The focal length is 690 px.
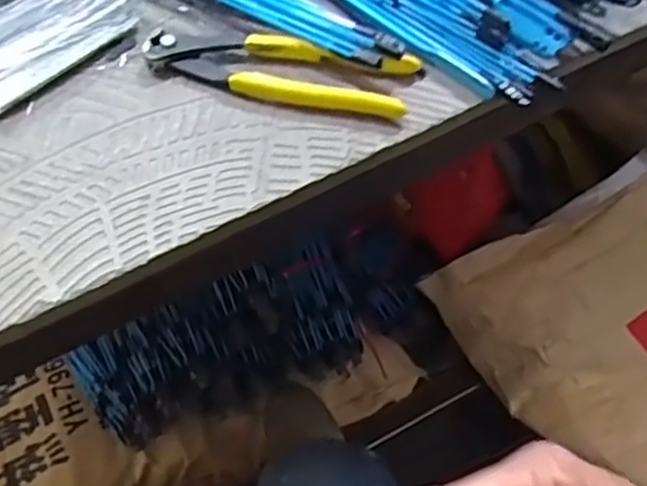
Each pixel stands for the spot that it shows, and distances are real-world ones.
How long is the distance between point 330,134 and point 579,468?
0.22 metres

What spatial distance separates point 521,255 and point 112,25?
54.8 centimetres

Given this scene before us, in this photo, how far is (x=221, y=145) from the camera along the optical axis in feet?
1.31

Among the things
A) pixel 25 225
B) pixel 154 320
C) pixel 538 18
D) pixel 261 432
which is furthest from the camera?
pixel 261 432

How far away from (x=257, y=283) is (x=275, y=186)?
42.9cm

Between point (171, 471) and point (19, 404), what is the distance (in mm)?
218

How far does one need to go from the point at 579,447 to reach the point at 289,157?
2.180ft

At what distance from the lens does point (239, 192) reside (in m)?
0.38

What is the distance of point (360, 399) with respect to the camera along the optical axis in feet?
3.05

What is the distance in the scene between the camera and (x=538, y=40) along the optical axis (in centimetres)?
41.2

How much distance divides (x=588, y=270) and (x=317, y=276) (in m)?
0.33

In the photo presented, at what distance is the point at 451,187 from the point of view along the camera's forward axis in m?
0.77

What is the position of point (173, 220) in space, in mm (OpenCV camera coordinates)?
(-81, -12, 370)

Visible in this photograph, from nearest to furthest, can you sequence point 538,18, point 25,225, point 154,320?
point 25,225, point 538,18, point 154,320

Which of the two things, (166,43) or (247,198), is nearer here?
(247,198)

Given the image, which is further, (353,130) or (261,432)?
(261,432)

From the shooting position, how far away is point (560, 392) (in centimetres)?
87.9

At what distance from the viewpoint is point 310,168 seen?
0.39 metres

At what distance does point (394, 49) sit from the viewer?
409mm

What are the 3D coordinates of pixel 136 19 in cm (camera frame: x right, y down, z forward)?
(-12.6, -15.0, 46.0)

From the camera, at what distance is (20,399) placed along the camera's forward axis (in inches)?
34.97

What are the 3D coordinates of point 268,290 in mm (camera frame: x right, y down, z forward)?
(-66, 57, 822)

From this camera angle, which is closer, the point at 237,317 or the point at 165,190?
the point at 165,190
